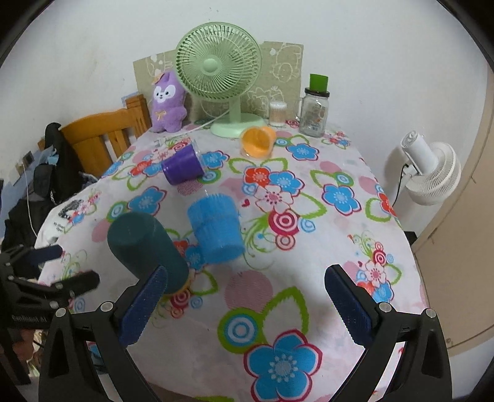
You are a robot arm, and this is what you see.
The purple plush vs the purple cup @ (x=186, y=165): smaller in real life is the purple cup.
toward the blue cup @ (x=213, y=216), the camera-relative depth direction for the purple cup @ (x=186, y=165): closer
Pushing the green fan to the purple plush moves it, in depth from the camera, farther
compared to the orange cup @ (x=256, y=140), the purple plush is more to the left in this shot.
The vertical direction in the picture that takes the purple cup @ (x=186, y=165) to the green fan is up.
